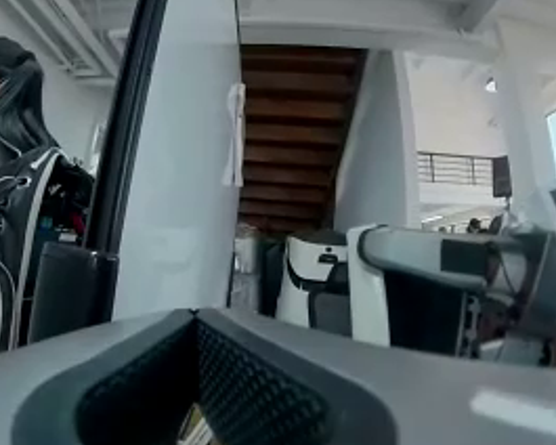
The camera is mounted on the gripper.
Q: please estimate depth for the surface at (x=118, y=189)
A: 14.5 cm
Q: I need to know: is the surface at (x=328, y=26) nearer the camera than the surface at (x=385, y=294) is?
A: no
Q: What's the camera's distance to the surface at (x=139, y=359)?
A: 7.7 cm
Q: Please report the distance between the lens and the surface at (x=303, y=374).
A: 7.5 cm
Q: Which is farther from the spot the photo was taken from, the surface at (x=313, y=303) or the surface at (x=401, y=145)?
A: the surface at (x=401, y=145)
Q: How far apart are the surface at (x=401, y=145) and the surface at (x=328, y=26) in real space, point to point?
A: 93.2 cm
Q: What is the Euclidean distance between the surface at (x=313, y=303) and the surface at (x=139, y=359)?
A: 170.3 cm
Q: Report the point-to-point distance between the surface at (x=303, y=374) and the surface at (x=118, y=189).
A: 12.1 cm
